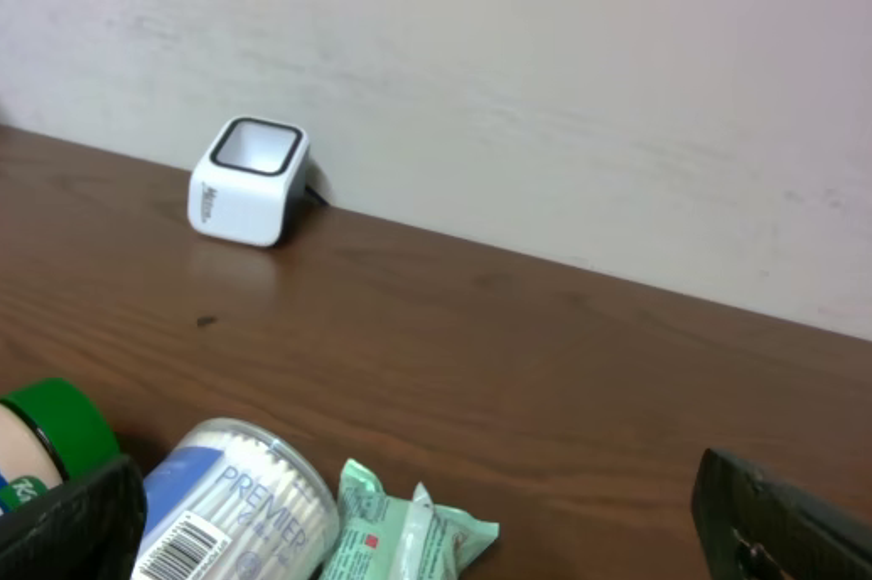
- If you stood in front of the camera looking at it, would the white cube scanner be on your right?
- Yes
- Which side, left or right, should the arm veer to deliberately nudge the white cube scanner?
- Left
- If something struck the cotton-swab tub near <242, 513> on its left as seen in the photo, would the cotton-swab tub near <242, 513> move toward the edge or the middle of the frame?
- The middle
